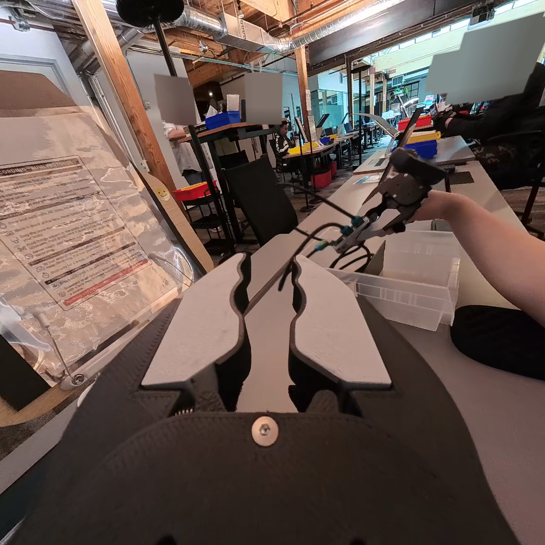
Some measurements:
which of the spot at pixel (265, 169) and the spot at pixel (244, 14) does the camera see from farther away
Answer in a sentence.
Comparing the spot at pixel (244, 14) and the spot at pixel (265, 169), the more distant object is the spot at pixel (244, 14).
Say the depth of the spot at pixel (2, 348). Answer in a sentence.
The camera sees the spot at pixel (2, 348) at a depth of 0.24 m.
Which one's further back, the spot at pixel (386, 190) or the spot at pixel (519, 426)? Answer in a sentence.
In terms of distance to the camera, between the spot at pixel (386, 190) and the spot at pixel (519, 426) the larger belongs to the spot at pixel (386, 190).
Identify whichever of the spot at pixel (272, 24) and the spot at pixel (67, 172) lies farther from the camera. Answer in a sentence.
Between the spot at pixel (272, 24) and the spot at pixel (67, 172), the object deeper in the scene is the spot at pixel (272, 24).
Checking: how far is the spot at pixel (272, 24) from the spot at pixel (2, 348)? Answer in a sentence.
The spot at pixel (272, 24) and the spot at pixel (2, 348) are 6.81 m apart.
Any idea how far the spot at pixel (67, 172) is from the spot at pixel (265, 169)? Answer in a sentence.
distance from the spot at pixel (67, 172) to the spot at pixel (265, 169) is roughly 1.02 m
